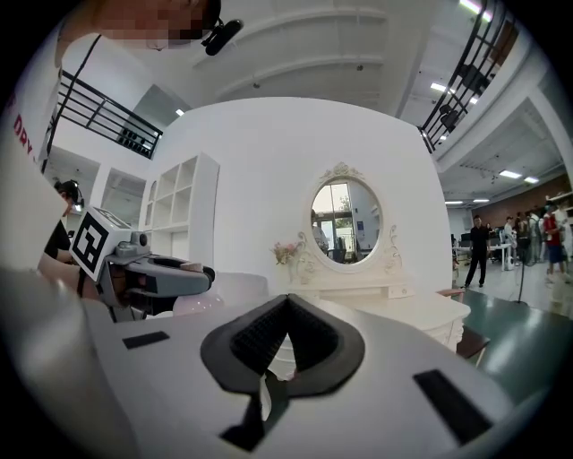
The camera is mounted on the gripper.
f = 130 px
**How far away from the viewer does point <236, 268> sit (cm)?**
approx. 100.9cm

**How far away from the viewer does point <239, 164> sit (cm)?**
approx. 112.8cm

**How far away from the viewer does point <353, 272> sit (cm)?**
approx. 75.5cm

